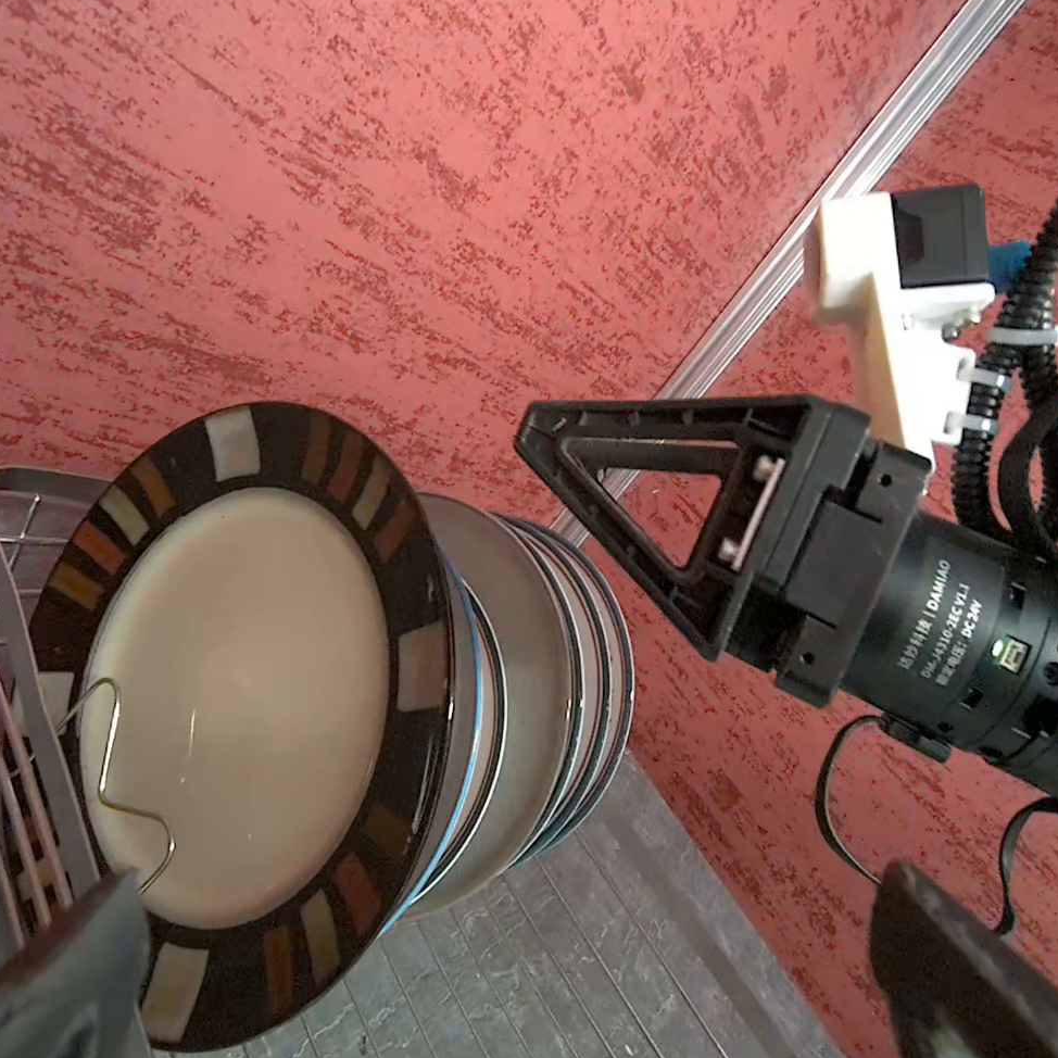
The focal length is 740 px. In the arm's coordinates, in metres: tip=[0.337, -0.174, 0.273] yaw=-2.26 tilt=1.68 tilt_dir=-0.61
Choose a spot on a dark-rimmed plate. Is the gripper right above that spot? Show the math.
Dark-rimmed plate: at (251, 678)
Going straight down, the gripper lands: below the image
Offset right in the image ≈ -0.029 m
Offset up in the image ≈ 0.185 m
Image right, in the arm's axes = (cos(yaw), sin(yaw)) = (cos(-2.26), sin(-2.26)) = (-0.636, -0.772)
Image up, in the arm's axes = (-sin(yaw), cos(yaw)) = (0.772, -0.636)
Move = offset right * image right + offset up * image up = -0.029 * (-0.636, -0.772) + 0.185 * (0.772, -0.636) = (0.161, -0.095) m
New position = tip + move = (0.337, -0.174) + (0.161, -0.095) = (0.498, -0.269) m
Length of the move = sqrt(0.161^2 + (-0.095)^2) = 0.187 m
Lined up (within 0.02 m)? 0.187 >= 0.02, so no
